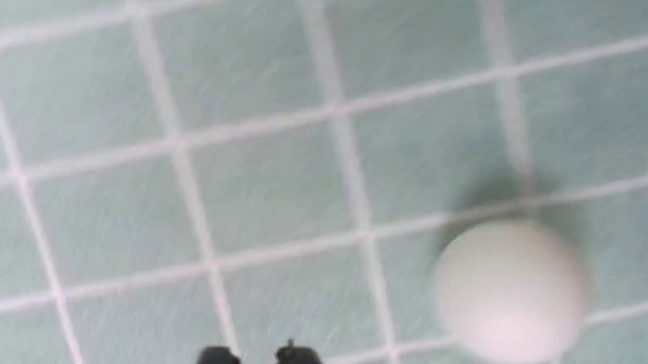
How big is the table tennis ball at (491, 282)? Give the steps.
Actual span ≈ 4.6 cm
Endpoints: (440, 257), (580, 327)
Span in the image = √((580 - 440)² + (327 - 257)²) = 157 px
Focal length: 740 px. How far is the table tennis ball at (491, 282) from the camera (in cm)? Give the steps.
Depth = focal length · actual span / span in the image = 740 · 4.6 / 157 = 21.7 cm
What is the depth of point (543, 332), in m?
0.219
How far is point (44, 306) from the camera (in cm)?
22.3
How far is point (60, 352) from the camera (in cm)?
22.7
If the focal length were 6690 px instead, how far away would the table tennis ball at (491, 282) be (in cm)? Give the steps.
Depth = focal length · actual span / span in the image = 6690 · 4.6 / 157 = 196.0 cm
